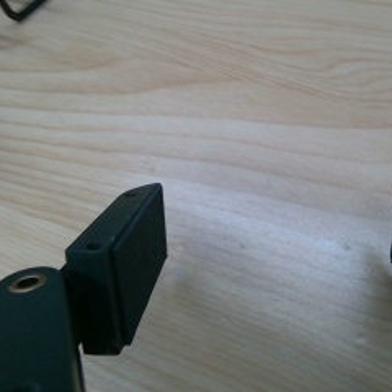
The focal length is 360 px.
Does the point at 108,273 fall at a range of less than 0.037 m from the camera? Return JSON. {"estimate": false}
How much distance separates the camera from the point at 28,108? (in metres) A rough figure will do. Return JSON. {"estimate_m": 0.17}
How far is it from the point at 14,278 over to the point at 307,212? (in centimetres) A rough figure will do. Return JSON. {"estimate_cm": 9}
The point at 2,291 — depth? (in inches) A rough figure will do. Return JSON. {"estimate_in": 3}
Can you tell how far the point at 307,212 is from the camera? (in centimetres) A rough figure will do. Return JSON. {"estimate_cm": 12}
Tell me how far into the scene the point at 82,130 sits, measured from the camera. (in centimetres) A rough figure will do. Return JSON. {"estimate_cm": 15}
